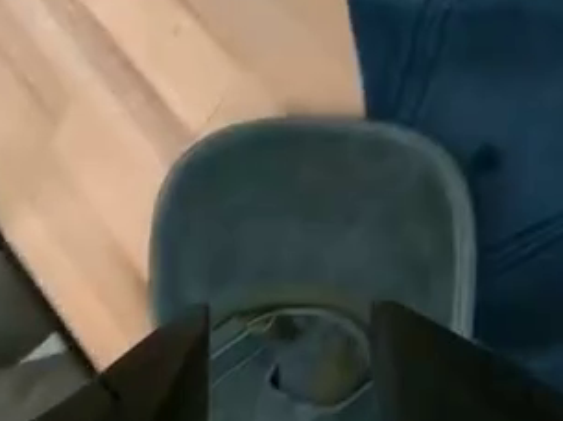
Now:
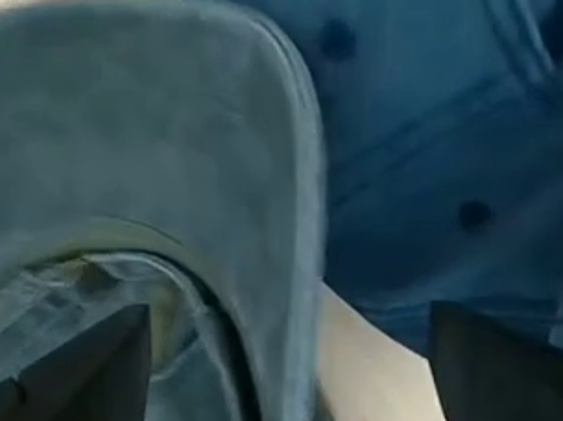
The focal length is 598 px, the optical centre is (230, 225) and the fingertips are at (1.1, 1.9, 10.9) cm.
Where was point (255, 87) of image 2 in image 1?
[425, 192]
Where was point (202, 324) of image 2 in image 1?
[374, 371]
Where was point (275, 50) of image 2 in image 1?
[442, 168]
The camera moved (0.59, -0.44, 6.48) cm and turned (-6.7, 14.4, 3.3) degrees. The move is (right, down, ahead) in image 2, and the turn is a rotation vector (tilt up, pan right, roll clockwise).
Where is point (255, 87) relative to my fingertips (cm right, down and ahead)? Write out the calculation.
Match in image 1: (425, 192)
Lens distortion: small
Corrected for the turn = (425, 192) rotated by (6.7, -14.4, -3.3) degrees = (266, 117)
Parallax in y = 117 - 87 = 30 px
Pixels from centre = 117 - 225 = -108 px
Depth = (focal length * move down - pixels from centre * move ahead) / parallax = (598 * (-0.44) - (-108) * 6.48) / 30 = (-263.12 - (-699.84)) / 30 = 436.72 / 30 = 14.6 cm
Right of the camera = (x - centre x) * depth / focal length = (255 - 230) * 14.6 / 598 = 0.6 cm
Down from the camera = (y - centre y) * depth / focal length = (87 - 225) * 14.6 / 598 = -3.4 cm
From the fingertips = (right, down, depth) - fingertips = (0.6, -3.4, 14.6) - (1.1, 1.9, 10.9) = (-0.5, -5.3, 3.7) cm
Would the fingertips close on that exact spot? no
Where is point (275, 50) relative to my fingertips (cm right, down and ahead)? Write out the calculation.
Match in image 1: (442, 168)
Lens distortion: small
Corrected for the turn = (442, 168) rotated by (6.7, -14.4, -3.3) degrees = (280, 93)
Parallax in y = 93 - 50 = 43 px
Pixels from centre = 93 - 225 = -132 px
Depth = (focal length * move down - pixels from centre * move ahead) / parallax = (598 * (-0.44) - (-132) * 6.48) / 43 = (-263.12 - (-855.36)) / 43 = 592.24 / 43 = 13.8 cm
Right of the camera = (x - centre x) * depth / focal length = (275 - 230) * 13.8 / 598 = 1.0 cm
Down from the camera = (y - centre y) * depth / focal length = (50 - 225) * 13.8 / 598 = -4.0 cm
From the fingertips = (right, down, depth) - fingertips = (1.0, -4.0, 13.8) - (1.1, 1.9, 10.9) = (-0.1, -5.9, 2.9) cm
Would the fingertips close on that exact spot? no
